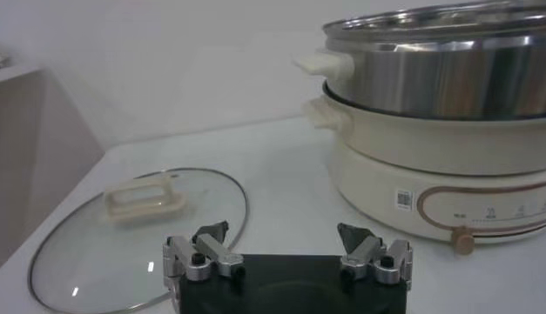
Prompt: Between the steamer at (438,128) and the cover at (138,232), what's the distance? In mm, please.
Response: Taking depth into account, the steamer at (438,128) and the cover at (138,232) are 392 millimetres apart.

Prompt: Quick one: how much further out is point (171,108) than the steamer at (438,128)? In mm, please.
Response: Subtracting the depth of the steamer at (438,128) from that of point (171,108) gives 415 millimetres.

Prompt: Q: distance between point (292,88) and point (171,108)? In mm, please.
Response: The 3D distance between point (292,88) and point (171,108) comes to 284 millimetres.

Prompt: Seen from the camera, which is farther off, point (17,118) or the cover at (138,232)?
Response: Seen from the camera, of point (17,118) and the cover at (138,232) the further one is point (17,118).

